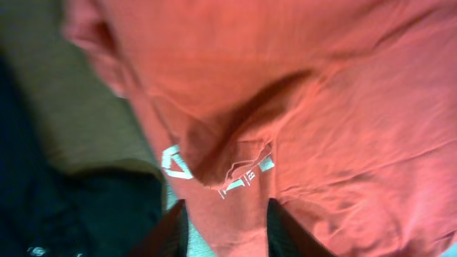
> How far would the fingers have to move in a straight line to touch the T-shirt at x=290, y=93, in m? Round it.
0.14 metres
